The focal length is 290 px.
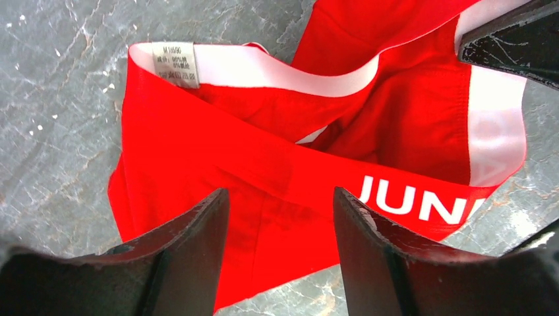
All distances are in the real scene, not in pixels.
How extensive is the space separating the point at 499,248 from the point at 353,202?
7.92 inches

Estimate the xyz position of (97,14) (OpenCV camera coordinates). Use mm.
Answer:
(-134, -104, 202)

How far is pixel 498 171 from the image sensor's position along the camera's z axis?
0.159m

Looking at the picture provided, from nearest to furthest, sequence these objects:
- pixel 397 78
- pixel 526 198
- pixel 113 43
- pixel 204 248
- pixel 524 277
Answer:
pixel 524 277 < pixel 204 248 < pixel 397 78 < pixel 113 43 < pixel 526 198

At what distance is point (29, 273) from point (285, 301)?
22.1 cm

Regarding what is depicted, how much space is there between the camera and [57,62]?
204mm

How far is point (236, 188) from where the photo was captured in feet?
0.625

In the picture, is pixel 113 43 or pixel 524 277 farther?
pixel 113 43

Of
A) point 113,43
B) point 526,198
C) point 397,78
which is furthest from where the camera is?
point 526,198

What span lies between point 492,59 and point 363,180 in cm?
8.5

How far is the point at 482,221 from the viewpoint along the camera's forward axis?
0.766 feet

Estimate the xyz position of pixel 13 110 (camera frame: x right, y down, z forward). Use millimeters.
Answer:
(-196, -35, 205)

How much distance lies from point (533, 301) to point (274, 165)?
0.147 meters

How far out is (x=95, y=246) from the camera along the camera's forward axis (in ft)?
0.712

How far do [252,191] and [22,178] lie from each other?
0.571ft

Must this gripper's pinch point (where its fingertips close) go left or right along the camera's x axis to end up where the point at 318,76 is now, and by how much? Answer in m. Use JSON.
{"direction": "right", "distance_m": 0.021}

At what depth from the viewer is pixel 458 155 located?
0.174 metres

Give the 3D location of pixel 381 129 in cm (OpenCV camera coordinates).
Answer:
(6.6, -2.0, 19.3)

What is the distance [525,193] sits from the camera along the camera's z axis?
0.766ft

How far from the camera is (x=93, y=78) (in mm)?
206

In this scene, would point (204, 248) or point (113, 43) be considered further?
point (113, 43)

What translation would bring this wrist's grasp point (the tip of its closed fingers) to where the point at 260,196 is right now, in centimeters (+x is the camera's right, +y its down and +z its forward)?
(-1.4, 0.7, 4.3)

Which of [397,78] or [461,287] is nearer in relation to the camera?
[461,287]

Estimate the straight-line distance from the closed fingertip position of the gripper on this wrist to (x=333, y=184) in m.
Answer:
0.040

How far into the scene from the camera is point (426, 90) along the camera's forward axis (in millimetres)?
174

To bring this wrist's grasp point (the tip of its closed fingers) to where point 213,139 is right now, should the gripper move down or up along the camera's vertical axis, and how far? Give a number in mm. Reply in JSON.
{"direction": "up", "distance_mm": 31}

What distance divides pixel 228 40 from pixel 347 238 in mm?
166
